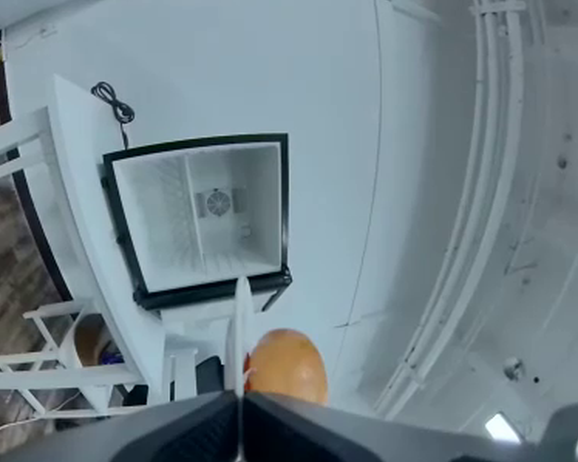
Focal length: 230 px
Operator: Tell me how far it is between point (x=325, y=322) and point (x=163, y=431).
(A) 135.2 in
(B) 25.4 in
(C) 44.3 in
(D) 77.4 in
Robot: (D)
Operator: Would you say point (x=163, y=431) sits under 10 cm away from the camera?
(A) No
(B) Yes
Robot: (B)
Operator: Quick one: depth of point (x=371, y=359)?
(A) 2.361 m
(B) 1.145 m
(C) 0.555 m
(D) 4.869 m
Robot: (A)
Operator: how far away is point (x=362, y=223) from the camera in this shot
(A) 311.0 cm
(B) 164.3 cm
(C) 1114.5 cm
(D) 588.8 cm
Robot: (B)
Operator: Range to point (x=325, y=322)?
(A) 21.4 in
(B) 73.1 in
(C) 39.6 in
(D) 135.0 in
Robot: (B)
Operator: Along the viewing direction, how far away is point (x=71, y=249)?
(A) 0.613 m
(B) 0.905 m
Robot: (B)
